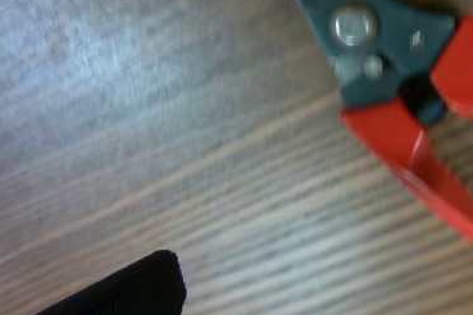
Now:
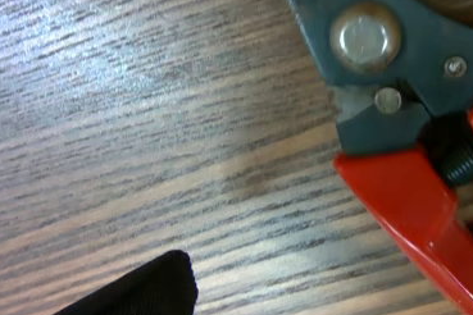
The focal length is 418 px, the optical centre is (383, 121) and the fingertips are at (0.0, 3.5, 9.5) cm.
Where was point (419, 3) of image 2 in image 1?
out of view
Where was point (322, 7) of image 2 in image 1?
[322, 6]
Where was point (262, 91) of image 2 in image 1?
[284, 73]
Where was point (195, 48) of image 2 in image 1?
[233, 47]
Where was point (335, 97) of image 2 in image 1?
[336, 71]
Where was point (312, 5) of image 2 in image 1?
[315, 6]
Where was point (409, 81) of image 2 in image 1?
[386, 53]
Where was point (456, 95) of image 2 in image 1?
[420, 59]
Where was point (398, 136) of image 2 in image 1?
[382, 92]
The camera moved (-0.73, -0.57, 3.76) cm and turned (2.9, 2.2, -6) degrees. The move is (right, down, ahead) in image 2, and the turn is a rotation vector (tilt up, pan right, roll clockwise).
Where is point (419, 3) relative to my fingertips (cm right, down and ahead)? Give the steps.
Match in image 1: out of view, so can't triangulate
Depth by eye ≈ 7.9 cm
Right of the camera = (x - centre x) × depth / focal length = (419 - 383) × 7.9 / 418 = 0.7 cm
Down from the camera = (y - centre y) × depth / focal length = (3 - 121) × 7.9 / 418 = -2.2 cm
Offset = (right, down, depth) - fingertips = (0.7, -2.2, 7.9) - (0.0, 3.5, 9.5) = (0.7, -5.7, -1.6) cm
Is that point where the fingertips would close? no
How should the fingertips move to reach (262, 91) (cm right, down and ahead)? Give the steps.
Match in image 1: (284, 73)
Lens distortion: small, but the parallax is too slight for a reliable depth
Depth by eye ≈ 9.9 cm
Right of the camera = (x - centre x) × depth / focal length = (262 - 383) × 9.9 / 418 = -2.9 cm
Down from the camera = (y - centre y) × depth / focal length = (91 - 121) × 9.9 / 418 = -0.7 cm
Offset = (right, down, depth) - fingertips = (-2.9, -0.7, 9.9) - (0.0, 3.5, 9.5) = (-2.9, -4.2, 0.4) cm
Is that point where the fingertips would close? no
